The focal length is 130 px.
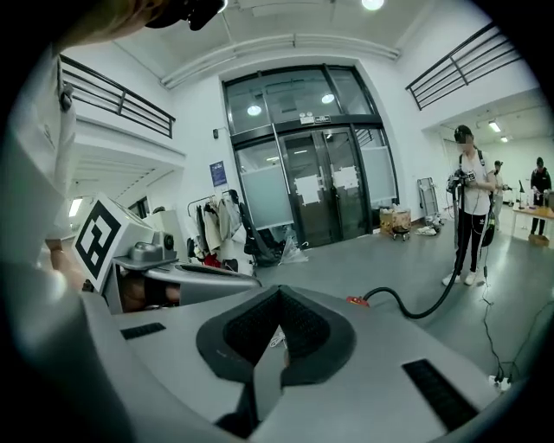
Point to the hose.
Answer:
[413, 316]

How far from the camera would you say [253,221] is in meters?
2.74

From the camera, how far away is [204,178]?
231.4 centimetres

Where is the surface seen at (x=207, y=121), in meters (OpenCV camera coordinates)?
(-1.472, -2.051, 2.146)

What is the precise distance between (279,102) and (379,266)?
3.63 m

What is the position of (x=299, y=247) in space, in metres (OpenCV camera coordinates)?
(0.438, 0.566, 2.702)

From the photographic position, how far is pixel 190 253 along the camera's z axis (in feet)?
7.00

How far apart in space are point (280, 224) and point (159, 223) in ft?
8.20

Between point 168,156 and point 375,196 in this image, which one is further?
point 375,196

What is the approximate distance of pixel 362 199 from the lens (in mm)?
2525

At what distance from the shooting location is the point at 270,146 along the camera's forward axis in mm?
2491

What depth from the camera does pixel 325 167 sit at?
2.46 meters

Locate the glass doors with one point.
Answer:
[320, 185]

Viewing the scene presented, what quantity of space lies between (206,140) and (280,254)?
9.080ft

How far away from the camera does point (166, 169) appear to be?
2165 mm

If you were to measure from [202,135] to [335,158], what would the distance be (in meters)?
2.79

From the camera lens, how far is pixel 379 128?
2.31 metres

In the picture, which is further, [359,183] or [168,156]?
[359,183]
